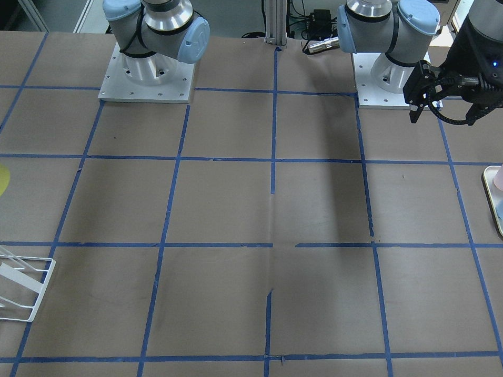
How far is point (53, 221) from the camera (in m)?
0.853
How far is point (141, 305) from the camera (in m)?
0.771
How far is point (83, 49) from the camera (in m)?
1.143
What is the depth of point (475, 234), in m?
0.893
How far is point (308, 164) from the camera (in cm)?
96.4
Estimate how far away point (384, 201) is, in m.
0.927
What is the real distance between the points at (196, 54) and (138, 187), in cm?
36.6
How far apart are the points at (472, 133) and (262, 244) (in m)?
0.673
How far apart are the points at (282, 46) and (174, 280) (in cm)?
79.2
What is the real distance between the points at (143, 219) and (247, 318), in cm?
34.3
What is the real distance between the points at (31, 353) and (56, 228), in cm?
26.4
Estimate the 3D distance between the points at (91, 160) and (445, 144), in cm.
94.8
